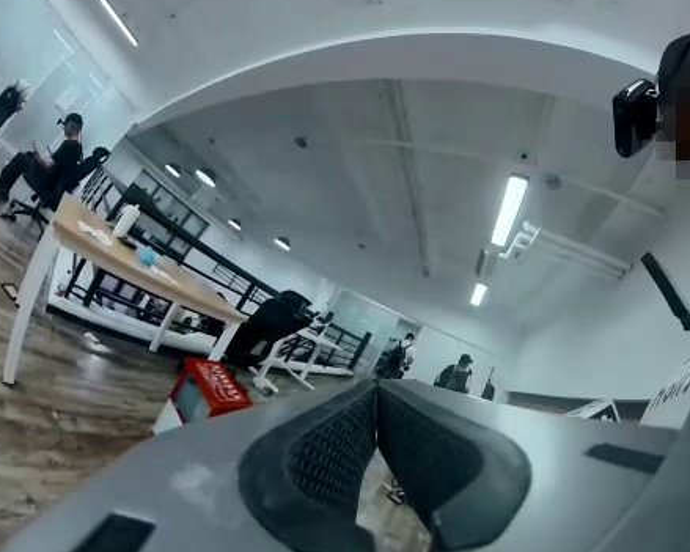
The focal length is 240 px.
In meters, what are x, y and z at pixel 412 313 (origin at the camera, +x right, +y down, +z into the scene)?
(1.680, 0.959, 5.772)

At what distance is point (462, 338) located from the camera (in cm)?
523.7

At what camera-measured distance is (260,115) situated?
366.7 centimetres

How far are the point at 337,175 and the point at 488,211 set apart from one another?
273.0 cm

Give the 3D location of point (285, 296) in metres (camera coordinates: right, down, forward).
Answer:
(-0.467, 0.160, 1.850)

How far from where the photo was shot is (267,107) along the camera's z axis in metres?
3.418

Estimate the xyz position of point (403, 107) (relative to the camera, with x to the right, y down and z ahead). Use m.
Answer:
(0.636, -1.955, 2.342)

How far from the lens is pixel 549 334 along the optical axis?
3.542m

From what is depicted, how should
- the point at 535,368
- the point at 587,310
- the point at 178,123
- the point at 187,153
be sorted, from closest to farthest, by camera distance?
the point at 587,310 < the point at 535,368 < the point at 178,123 < the point at 187,153

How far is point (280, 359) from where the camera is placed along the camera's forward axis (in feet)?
11.825

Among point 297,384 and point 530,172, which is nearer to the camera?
point 530,172

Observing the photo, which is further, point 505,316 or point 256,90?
point 505,316

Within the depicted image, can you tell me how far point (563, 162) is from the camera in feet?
5.560

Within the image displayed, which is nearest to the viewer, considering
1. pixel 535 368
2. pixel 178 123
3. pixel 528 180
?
pixel 528 180

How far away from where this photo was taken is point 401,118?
2453 millimetres

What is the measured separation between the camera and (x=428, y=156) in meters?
2.886

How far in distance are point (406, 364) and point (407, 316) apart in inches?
56.40

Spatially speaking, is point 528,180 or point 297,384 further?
point 297,384

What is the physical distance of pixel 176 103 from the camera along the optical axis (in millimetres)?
2316

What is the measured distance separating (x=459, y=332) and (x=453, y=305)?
0.704m

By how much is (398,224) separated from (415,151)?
6.255ft

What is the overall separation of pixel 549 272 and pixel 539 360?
5.854ft

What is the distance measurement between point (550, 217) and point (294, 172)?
4.704 m
